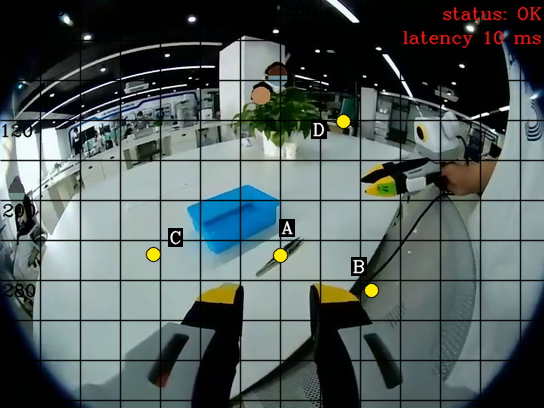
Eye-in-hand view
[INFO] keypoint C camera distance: 0.294 metres
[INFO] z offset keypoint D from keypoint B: 1.397 metres
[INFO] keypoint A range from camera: 0.312 metres
